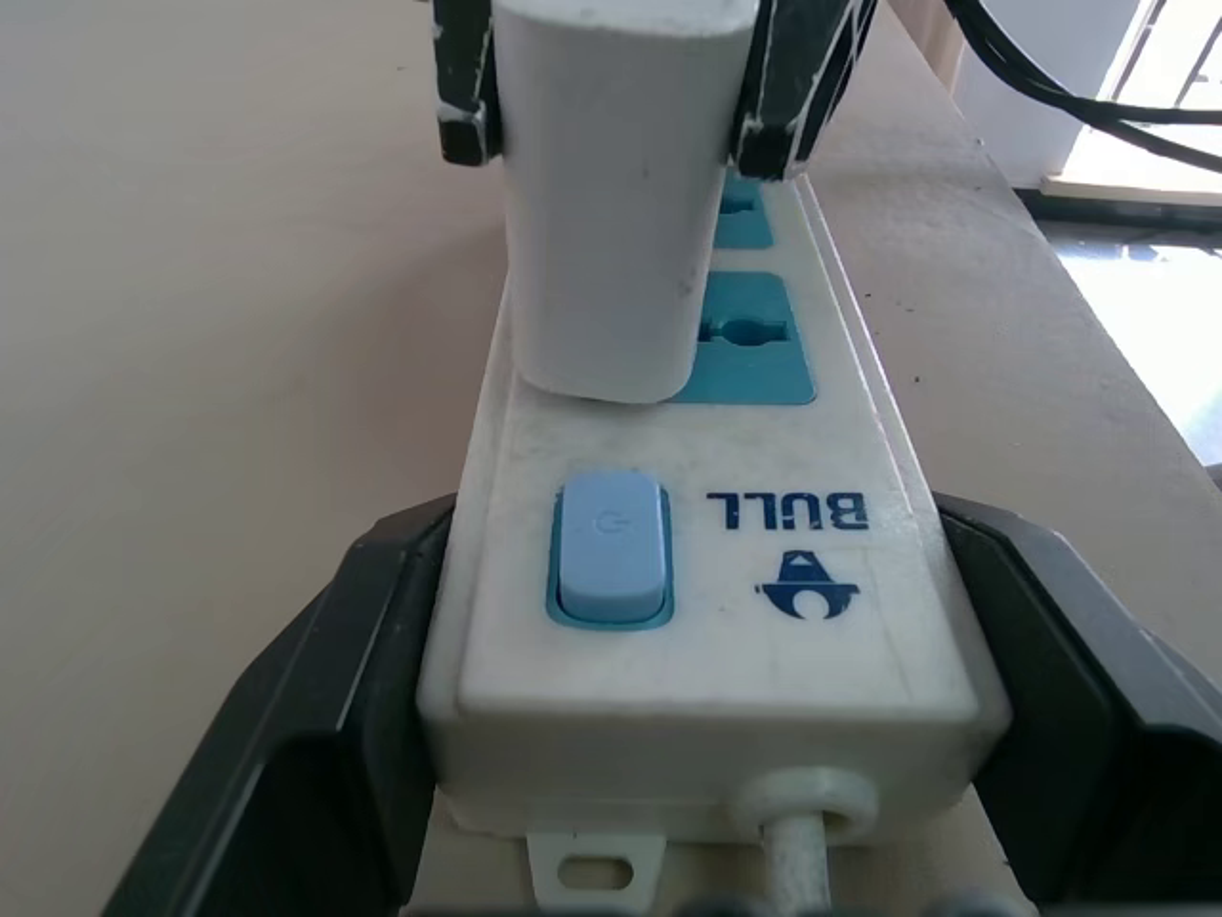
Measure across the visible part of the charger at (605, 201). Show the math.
Actual span ~ 2.4 cm
Endpoints: (506, 201), (718, 201)
Apparent span = 718 - 506 = 212 px
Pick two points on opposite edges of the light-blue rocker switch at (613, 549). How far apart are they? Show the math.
Actual span ~ 1.2 cm
Endpoints: (552, 549), (669, 549)
Apparent span = 669 - 552 = 117 px
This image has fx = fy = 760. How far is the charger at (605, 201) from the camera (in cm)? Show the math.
Distance from the camera = focal length * actual span / apparent span = 760 * 2.4 / 212 = 8.6 cm
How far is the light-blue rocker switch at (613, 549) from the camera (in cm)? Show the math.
Distance from the camera = focal length * actual span / apparent span = 760 * 1.2 / 117 = 7.8 cm
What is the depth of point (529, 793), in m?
0.08
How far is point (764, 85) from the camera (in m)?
0.07
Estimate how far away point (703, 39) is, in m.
0.07
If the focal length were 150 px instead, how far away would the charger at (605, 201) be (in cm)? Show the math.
Distance from the camera = focal length * actual span / apparent span = 150 * 2.4 / 212 = 1.7 cm
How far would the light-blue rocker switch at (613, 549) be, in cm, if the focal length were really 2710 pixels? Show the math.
Distance from the camera = focal length * actual span / apparent span = 2710 * 1.2 / 117 = 27.8 cm
